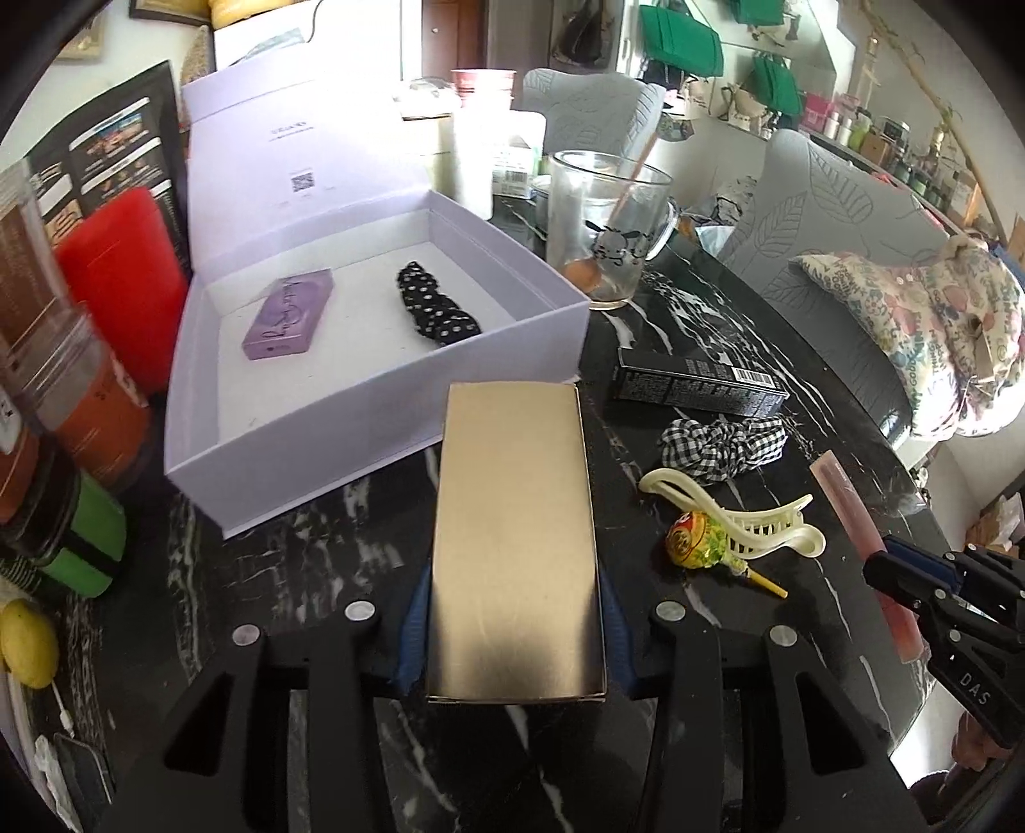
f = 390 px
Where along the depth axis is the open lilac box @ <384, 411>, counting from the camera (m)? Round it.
Close to 0.17 m.

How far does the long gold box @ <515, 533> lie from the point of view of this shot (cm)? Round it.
About 10 cm from the camera.

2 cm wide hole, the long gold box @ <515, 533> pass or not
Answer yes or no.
no

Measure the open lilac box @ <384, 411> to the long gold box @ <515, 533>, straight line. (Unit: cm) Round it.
I'd say 9 cm.

